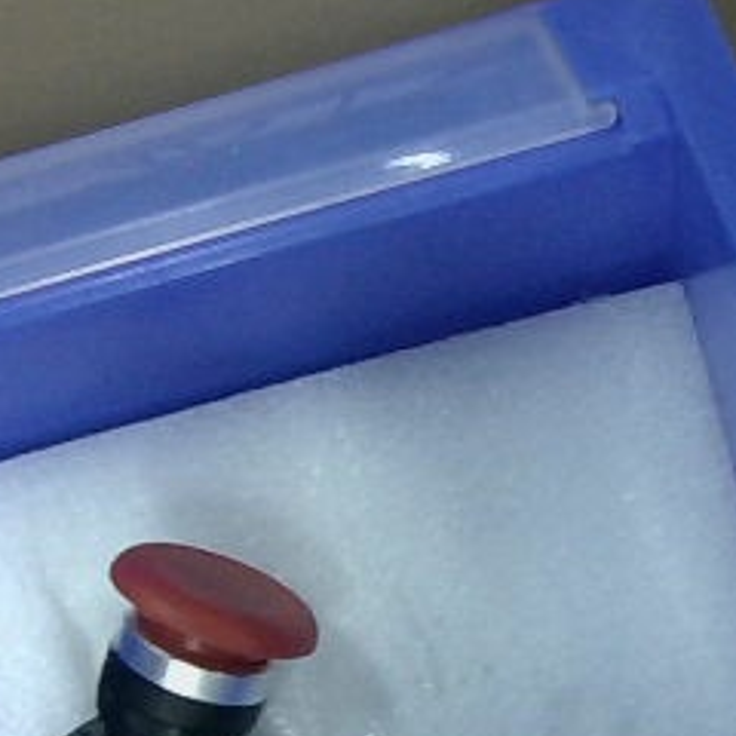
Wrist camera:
Figure out the length of the red-capped button. Measure in inches. Tell me briefly. -> End to end, the red-capped button spans about 1.4in.
